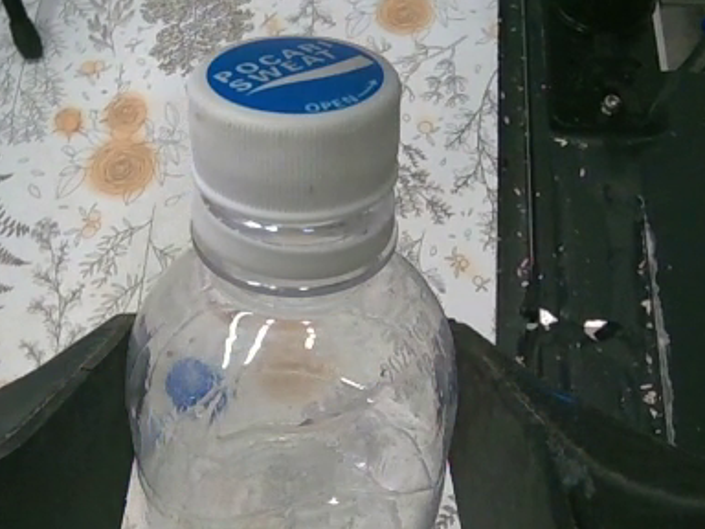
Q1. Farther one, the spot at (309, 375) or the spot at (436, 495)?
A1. spot at (436, 495)

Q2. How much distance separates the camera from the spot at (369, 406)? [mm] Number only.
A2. 116

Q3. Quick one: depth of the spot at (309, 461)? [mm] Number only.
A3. 116

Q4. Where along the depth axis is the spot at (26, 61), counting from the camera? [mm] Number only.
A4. 487

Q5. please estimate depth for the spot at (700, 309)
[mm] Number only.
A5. 408

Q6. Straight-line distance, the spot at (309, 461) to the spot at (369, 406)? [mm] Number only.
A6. 13

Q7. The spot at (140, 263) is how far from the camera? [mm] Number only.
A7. 421

